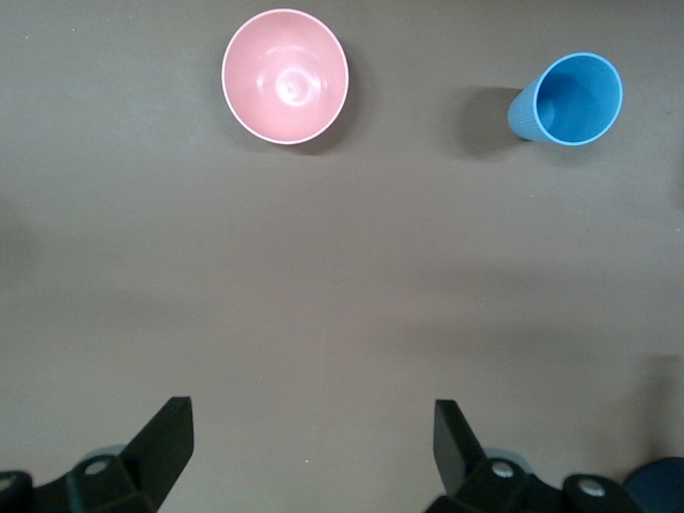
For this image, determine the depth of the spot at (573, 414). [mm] around 564 millimetres
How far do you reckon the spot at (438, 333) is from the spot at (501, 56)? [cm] around 34.7 centimetres
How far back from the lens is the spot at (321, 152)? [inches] around 19.8 inches
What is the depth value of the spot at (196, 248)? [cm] around 53.1 centimetres
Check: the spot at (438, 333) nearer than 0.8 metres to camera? yes
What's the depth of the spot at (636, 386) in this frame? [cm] around 55.4 centimetres
